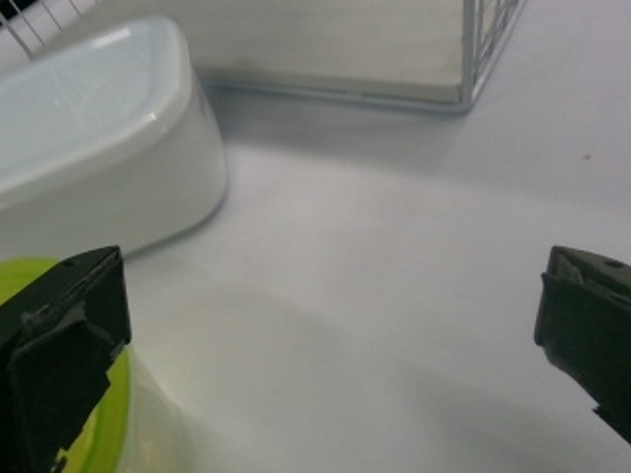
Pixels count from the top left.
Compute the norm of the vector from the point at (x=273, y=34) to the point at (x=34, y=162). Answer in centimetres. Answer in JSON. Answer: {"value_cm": 17.0}
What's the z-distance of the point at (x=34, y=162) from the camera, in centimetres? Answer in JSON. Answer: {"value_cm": 16.0}
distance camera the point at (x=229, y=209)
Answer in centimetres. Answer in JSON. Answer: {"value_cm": 20.9}
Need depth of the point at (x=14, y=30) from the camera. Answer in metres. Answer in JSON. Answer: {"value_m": 0.441}
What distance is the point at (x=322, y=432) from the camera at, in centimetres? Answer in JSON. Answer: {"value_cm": 13.9}
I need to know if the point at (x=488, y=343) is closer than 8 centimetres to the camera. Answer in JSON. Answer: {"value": false}
